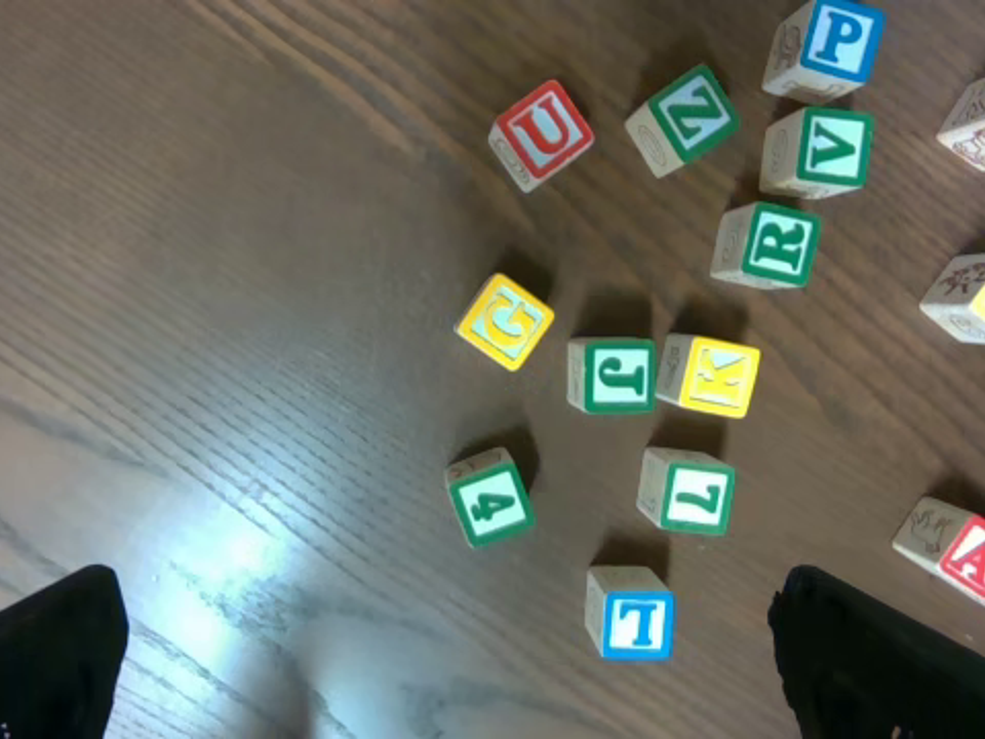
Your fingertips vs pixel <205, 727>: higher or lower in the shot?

higher

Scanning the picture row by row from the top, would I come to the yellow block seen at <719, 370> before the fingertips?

yes

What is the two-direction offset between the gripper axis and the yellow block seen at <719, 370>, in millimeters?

114 millimeters to the right, 49 millimeters down

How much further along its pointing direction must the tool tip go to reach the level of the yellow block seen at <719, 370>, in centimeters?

about 17.7 centimeters

